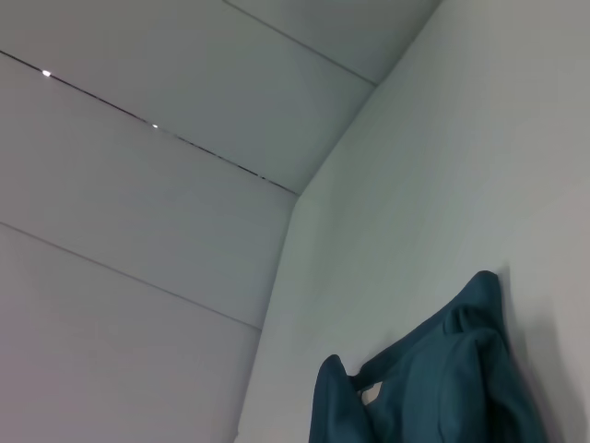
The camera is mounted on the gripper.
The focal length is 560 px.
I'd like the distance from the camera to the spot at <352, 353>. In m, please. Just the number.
0.661
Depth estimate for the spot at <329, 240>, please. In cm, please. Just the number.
96.6
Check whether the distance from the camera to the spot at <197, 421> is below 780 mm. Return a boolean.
False
